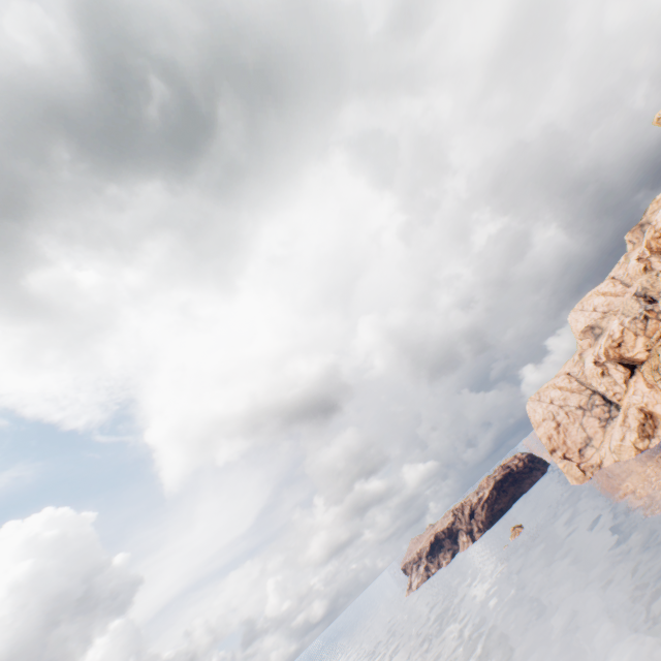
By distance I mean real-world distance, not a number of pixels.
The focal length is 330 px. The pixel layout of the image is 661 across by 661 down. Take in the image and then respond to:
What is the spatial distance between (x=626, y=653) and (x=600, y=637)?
6.35 m

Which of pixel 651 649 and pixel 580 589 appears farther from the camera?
pixel 580 589

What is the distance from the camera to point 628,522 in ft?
220

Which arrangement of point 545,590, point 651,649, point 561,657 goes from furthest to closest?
point 545,590 → point 561,657 → point 651,649

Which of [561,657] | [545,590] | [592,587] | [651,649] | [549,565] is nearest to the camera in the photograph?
[651,649]

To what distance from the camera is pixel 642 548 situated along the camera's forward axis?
186 ft

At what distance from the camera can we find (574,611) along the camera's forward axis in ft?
187

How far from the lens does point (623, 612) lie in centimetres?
4834

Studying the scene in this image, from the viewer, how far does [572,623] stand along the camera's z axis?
55.1m

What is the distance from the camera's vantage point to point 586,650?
48.0 metres

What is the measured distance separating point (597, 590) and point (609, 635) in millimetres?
12258

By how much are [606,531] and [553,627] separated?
2516 centimetres

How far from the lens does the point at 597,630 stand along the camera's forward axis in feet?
162

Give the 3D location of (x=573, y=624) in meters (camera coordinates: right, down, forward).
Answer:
(40.27, 48.65, 54.72)

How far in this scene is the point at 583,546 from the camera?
73.2 metres

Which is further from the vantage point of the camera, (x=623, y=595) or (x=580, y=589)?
(x=580, y=589)

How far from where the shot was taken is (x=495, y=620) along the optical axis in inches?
3034

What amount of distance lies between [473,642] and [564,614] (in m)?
29.0

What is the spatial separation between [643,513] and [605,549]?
10385mm

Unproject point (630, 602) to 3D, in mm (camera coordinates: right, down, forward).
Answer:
(44369, 40246, 48875)

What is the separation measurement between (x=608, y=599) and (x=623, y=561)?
8807mm

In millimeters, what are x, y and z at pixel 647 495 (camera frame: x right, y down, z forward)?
(66987, 34859, 69938)
